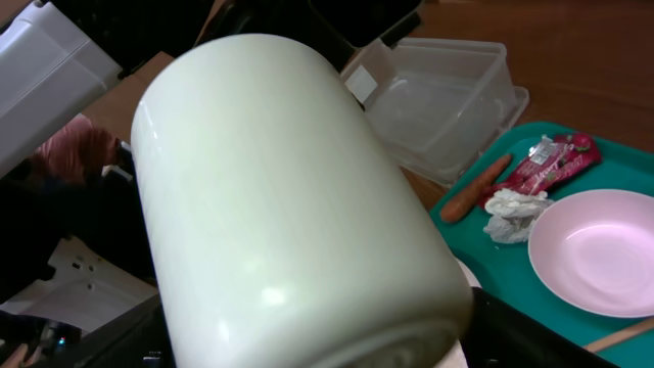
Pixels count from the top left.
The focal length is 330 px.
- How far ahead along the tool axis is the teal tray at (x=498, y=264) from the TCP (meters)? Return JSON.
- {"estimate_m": 0.242}
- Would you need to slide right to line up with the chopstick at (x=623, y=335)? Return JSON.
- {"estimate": true}
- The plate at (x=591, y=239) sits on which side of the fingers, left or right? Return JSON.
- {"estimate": "right"}
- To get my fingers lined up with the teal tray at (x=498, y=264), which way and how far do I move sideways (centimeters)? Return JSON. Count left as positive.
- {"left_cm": -20.2}
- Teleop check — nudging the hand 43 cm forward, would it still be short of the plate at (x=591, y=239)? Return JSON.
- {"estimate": false}
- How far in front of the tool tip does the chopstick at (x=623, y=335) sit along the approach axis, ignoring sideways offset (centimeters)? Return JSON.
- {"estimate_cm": 13.5}
